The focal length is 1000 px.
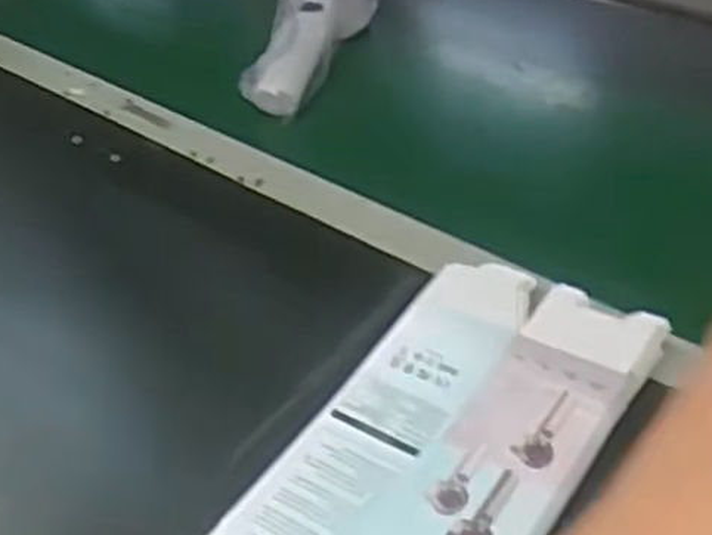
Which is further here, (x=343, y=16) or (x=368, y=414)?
(x=343, y=16)

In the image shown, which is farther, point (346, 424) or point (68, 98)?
point (68, 98)

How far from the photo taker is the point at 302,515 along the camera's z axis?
0.43 metres

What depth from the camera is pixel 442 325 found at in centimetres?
49.1

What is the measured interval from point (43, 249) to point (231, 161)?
0.23 meters

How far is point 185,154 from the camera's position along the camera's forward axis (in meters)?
0.66

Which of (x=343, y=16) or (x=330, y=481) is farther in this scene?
(x=343, y=16)

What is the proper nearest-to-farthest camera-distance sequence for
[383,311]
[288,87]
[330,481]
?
[330,481] < [383,311] < [288,87]

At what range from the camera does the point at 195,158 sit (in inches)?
25.87

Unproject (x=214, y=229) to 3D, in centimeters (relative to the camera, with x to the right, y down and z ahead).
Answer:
(-9.1, -2.4, 64.8)

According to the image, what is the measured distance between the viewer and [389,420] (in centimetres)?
45.9

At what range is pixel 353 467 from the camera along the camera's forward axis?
1.450 ft

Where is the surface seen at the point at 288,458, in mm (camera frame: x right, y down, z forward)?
(-31, 88, 457)

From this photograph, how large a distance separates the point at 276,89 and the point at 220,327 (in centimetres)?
16.5

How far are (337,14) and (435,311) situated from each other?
30.9 cm

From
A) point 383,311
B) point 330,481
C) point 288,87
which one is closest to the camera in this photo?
point 330,481

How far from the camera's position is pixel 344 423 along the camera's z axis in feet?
1.52

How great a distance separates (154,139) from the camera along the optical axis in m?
0.67

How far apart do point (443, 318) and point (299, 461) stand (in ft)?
0.33

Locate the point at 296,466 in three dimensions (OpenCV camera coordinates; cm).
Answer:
(-2.7, 9.0, 45.1)

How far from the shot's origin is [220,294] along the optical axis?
658 mm

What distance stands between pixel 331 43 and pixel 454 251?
232 millimetres
